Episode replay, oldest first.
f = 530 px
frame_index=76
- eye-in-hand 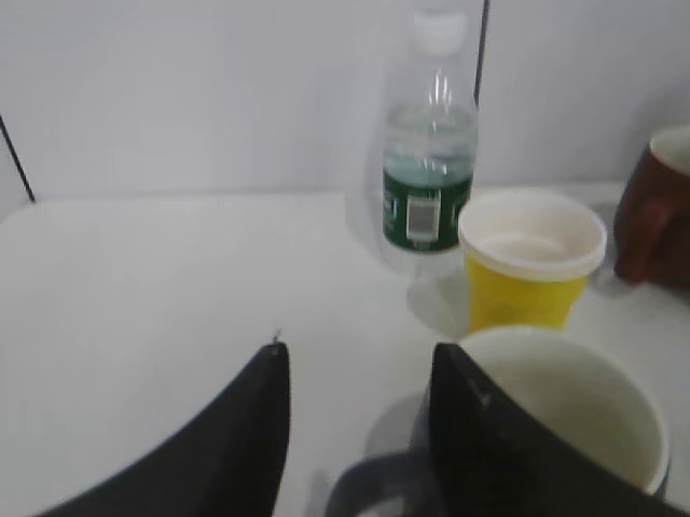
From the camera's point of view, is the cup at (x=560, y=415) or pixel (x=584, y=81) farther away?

The more distant is pixel (x=584, y=81).

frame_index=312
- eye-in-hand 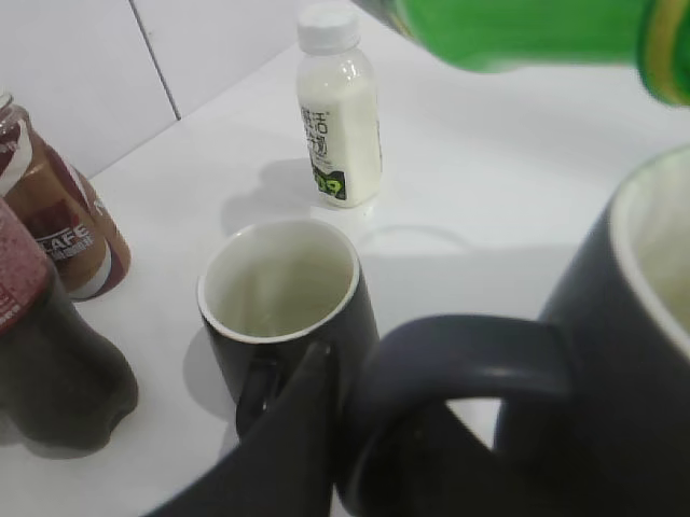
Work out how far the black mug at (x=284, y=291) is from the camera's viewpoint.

12.2 inches or so.

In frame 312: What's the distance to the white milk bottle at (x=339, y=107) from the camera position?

13.3 inches.

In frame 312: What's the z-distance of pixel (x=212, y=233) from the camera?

15.9 inches.

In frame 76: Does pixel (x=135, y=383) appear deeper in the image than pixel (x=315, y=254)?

No

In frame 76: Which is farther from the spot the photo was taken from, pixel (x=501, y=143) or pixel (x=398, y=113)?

Looks like pixel (x=501, y=143).

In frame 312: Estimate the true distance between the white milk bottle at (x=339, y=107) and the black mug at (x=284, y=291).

It comes to 4.8 inches.

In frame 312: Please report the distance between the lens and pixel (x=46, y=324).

Roughly 9.4 inches from the viewpoint.

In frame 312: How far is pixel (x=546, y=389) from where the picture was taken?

About 2.8 inches from the camera.

